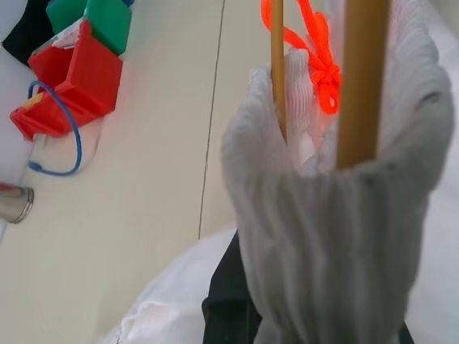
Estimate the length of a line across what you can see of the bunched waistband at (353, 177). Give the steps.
True span ≈ 5.5 cm
Edges: (223, 177), (439, 177)
Span in the image = 439 - 223 = 216 px
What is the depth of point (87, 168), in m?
0.464
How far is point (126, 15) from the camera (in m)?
0.559
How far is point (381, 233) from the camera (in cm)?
6.9
